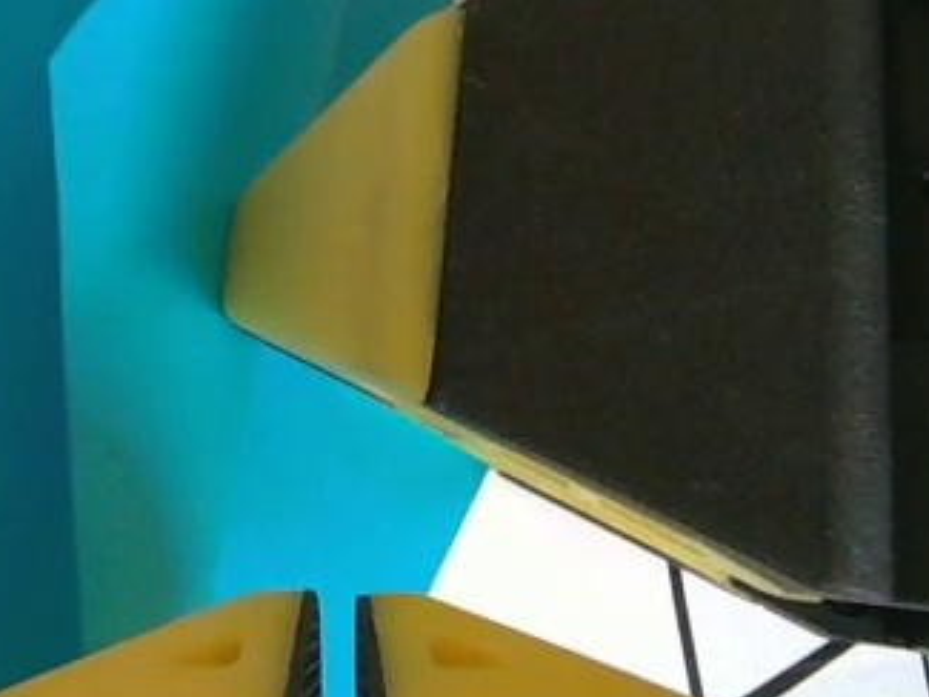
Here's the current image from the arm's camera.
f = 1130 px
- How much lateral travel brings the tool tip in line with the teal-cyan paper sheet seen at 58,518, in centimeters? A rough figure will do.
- left by 3 centimeters
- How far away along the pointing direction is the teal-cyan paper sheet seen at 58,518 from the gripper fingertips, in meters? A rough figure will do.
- 0.03 meters
